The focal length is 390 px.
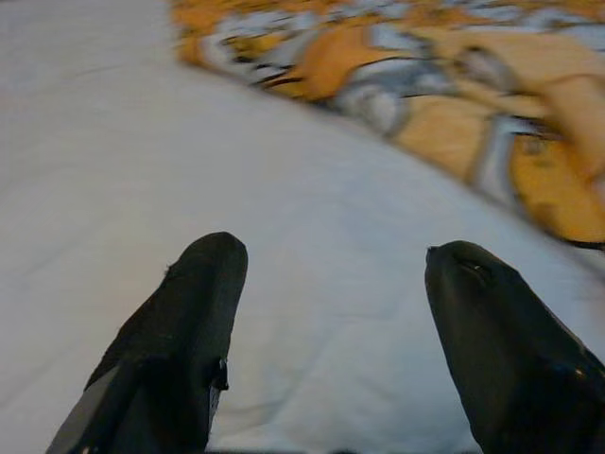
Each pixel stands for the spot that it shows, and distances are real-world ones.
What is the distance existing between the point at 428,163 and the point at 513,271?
352 mm

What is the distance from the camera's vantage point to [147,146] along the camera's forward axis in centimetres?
46.0

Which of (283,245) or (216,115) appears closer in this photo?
(283,245)

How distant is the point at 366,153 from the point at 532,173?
16.4 centimetres

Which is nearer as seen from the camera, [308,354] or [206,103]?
[308,354]

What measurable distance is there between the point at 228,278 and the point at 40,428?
0.838 ft

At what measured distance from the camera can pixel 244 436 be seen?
0.865 ft

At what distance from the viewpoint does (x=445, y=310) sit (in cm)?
9.2

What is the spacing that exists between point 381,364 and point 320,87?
34.1 centimetres

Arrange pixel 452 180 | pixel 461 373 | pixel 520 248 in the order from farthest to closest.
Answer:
pixel 452 180 > pixel 520 248 > pixel 461 373

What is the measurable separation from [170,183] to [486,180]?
314 mm

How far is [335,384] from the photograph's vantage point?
277mm

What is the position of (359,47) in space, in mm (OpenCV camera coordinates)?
(66, -219, 470)

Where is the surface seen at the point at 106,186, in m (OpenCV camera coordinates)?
(-0.209, -0.044, 0.408)

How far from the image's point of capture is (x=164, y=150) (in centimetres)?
45.2

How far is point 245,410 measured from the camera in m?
0.268

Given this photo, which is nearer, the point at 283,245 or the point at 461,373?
the point at 461,373

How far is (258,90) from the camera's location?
549 millimetres

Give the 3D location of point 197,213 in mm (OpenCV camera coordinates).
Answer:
(-104, -15, 377)

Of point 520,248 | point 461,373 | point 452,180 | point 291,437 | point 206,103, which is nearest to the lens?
point 461,373

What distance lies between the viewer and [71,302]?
310mm

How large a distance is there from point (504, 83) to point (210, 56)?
399mm

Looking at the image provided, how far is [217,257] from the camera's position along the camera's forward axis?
0.290 ft
